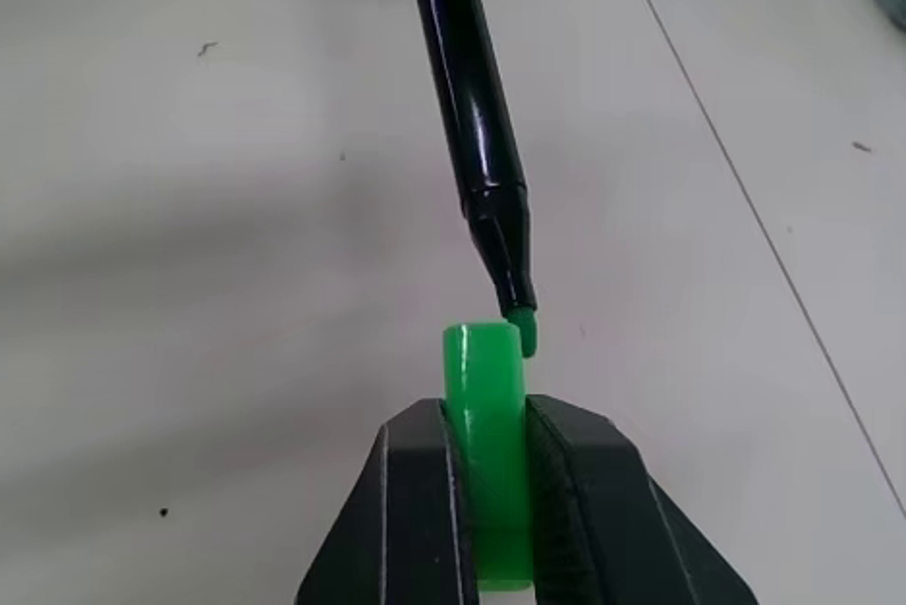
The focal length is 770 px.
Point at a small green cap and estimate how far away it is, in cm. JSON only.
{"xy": [485, 430], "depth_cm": 9.4}
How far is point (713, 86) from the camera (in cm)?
27.7
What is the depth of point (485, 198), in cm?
12.7
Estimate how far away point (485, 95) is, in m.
0.131
